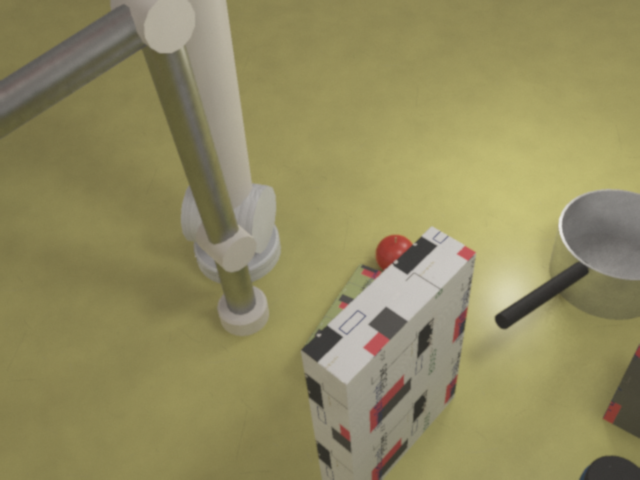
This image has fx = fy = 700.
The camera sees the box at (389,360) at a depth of 678 millimeters.
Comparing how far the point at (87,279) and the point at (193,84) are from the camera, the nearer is the point at (193,84).
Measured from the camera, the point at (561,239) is 985 millimeters away.
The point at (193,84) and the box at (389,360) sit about 339 millimeters from each other.
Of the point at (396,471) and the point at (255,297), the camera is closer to the point at (396,471).
